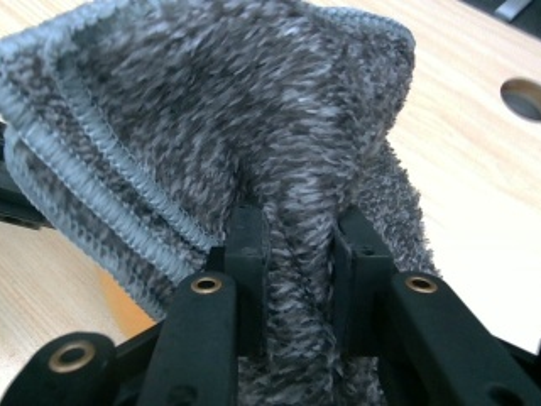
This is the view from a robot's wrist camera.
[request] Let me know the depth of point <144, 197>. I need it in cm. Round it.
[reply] Looking through the camera, point <144, 197> is about 9cm away.
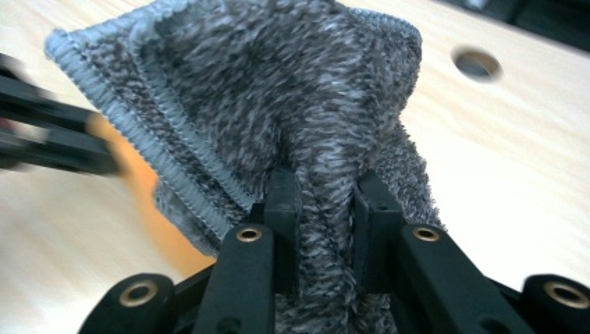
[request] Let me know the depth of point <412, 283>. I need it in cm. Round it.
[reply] Looking through the camera, point <412, 283> is about 6cm away.
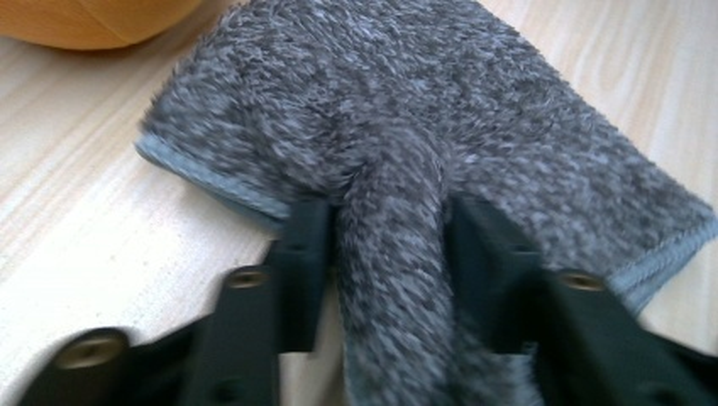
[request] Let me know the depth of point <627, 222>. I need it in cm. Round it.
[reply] Looking through the camera, point <627, 222> is about 10cm away.
